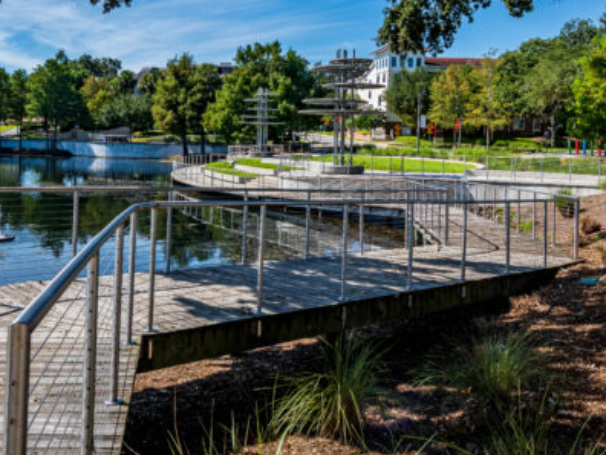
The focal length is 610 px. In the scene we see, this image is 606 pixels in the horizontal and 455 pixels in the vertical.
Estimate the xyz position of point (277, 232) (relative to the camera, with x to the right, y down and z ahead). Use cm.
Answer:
(-94, 2, 1847)

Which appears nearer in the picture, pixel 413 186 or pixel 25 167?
pixel 413 186

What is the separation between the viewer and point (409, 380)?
6.91m

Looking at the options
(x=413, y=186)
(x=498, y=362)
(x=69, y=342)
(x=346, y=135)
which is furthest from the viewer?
(x=346, y=135)

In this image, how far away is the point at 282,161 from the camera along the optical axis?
3363cm

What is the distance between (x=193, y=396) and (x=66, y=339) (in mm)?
2265

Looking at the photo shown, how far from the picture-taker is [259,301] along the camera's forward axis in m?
6.74

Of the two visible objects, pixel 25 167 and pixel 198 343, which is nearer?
pixel 198 343

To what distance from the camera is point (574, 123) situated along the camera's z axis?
2298 centimetres

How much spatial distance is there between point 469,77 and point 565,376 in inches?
2329

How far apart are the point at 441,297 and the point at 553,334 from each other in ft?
4.36

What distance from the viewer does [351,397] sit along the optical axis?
5.59m

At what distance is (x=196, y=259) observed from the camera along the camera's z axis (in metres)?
16.7

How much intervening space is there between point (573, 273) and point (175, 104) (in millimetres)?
45670

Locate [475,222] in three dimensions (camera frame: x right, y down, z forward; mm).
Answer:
(4335, -304, 17528)

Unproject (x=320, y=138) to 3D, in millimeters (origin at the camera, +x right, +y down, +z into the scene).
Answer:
(1518, -11724, 78002)

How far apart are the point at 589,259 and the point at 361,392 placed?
7.54 m

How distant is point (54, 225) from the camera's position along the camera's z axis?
23437 millimetres

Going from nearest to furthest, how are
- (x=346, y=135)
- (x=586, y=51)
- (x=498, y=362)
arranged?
(x=498, y=362), (x=586, y=51), (x=346, y=135)

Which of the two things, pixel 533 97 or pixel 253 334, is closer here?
pixel 253 334

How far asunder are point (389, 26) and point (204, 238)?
1212 centimetres

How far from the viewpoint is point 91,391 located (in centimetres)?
289

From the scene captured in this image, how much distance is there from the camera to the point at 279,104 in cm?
4691
